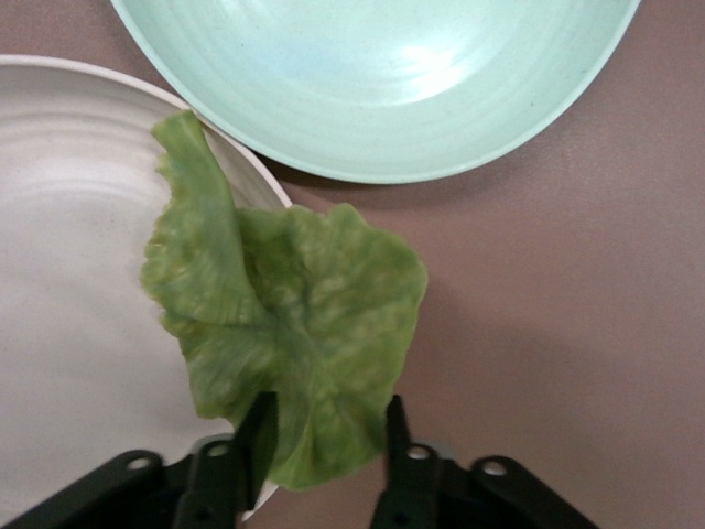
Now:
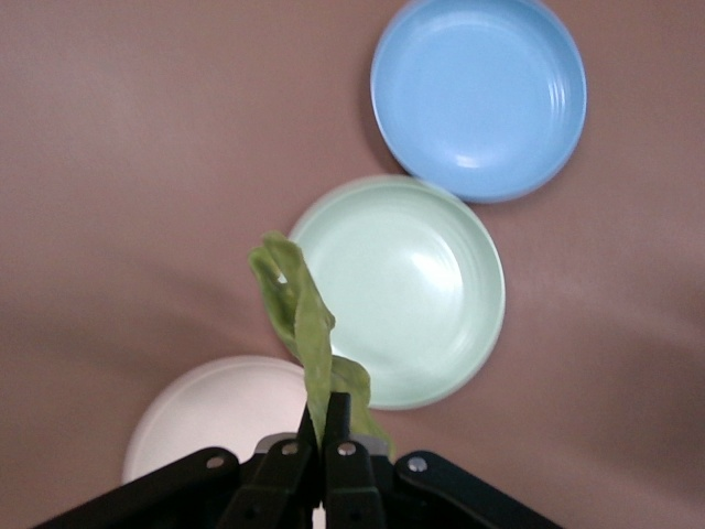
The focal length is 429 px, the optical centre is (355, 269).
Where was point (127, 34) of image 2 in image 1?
out of view
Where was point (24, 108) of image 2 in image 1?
out of view
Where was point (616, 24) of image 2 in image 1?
out of view
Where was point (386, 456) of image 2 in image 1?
on the gripper
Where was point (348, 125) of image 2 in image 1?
out of view
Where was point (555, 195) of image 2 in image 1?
out of view
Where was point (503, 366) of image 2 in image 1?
[618, 107]
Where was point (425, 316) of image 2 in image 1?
out of view
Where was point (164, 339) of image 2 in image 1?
out of view
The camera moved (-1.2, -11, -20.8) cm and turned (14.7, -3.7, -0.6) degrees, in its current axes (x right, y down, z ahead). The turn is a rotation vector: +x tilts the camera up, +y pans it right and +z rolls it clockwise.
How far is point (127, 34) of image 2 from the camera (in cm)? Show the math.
In image 1: out of view, so can't triangulate
Depth ≈ 38.8 cm
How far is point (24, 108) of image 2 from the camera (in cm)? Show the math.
In image 1: out of view, so can't triangulate
Depth ≈ 38.0 cm
